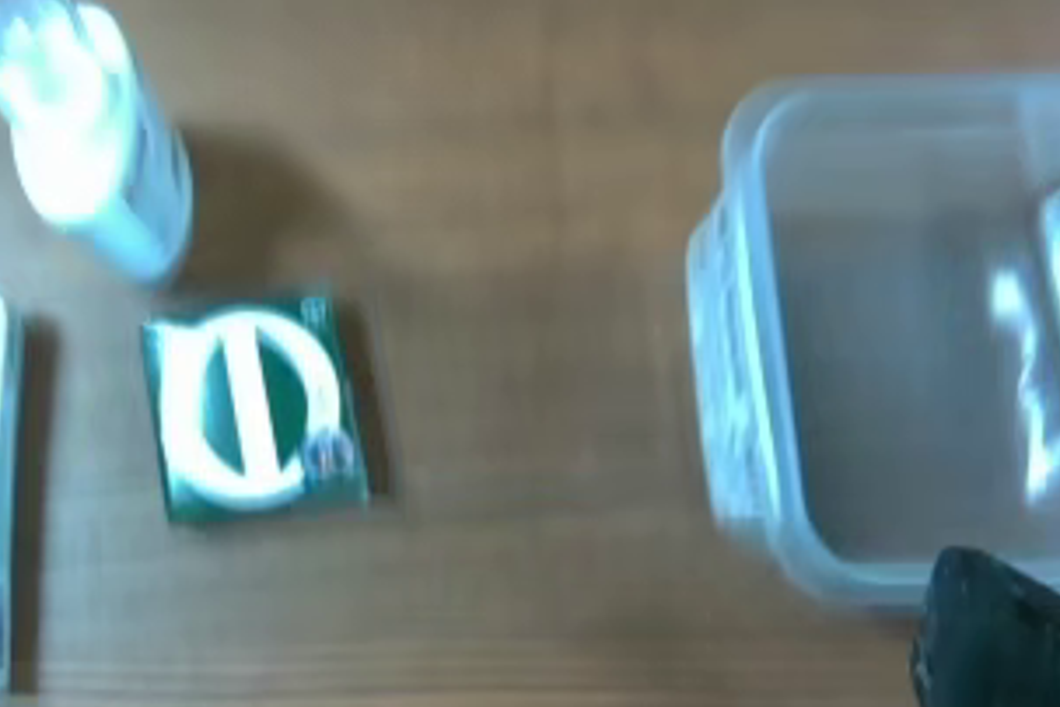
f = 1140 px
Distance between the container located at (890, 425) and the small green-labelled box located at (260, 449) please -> I'd say 8.0 in.
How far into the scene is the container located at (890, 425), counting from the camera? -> The container located at (890, 425) sits about 14.5 in away.
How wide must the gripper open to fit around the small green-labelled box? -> roughly 2.4 in
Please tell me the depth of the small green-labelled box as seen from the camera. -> Looks like 13.6 in.
